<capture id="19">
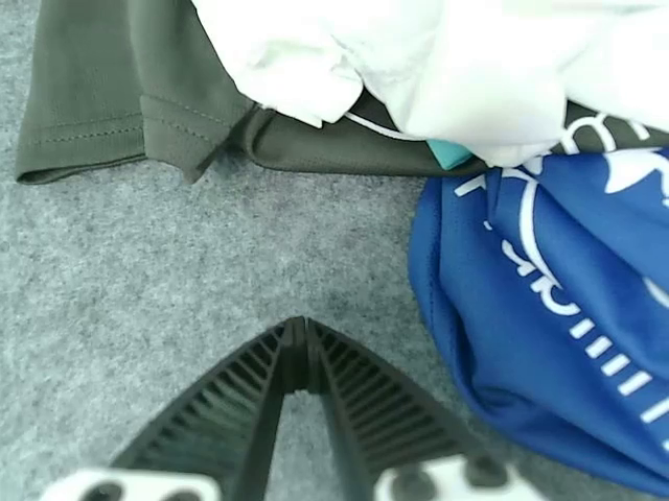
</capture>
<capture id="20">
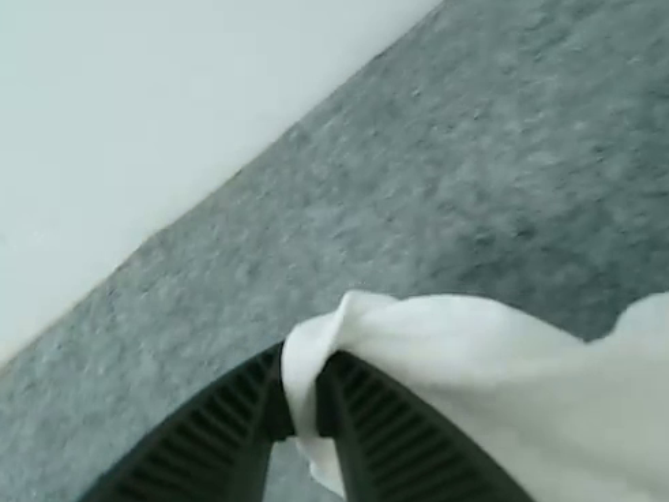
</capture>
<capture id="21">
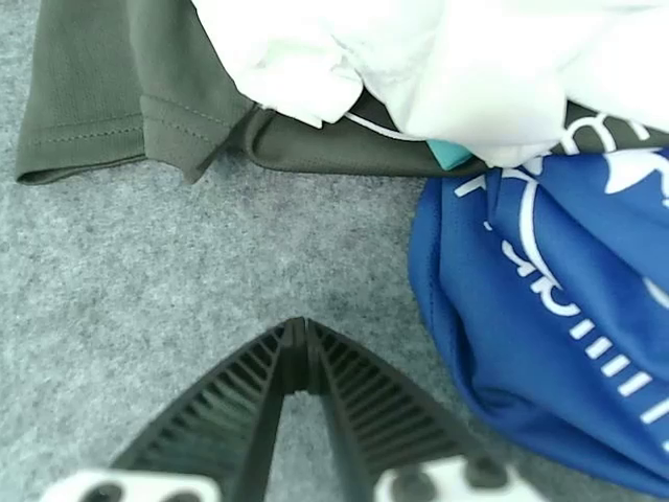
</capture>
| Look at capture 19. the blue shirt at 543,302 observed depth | 13 cm. |
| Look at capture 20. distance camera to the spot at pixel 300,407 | 12 cm. |
